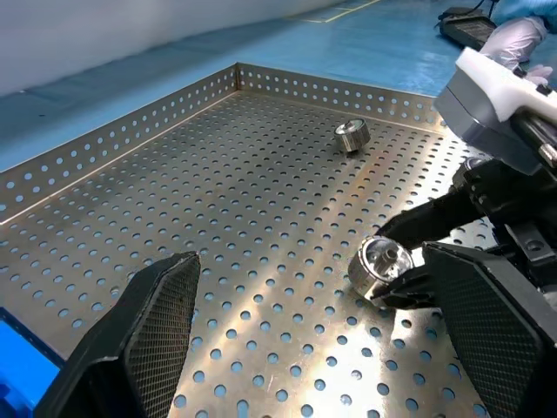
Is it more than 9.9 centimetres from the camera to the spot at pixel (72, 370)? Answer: No
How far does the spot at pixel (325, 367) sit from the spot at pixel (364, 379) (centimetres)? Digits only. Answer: 2.1
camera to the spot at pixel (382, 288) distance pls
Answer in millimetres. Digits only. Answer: 198
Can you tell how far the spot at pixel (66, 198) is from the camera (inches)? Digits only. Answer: 12.1
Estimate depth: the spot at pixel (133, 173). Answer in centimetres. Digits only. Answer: 33.9
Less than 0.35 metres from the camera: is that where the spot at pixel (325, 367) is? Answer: Yes
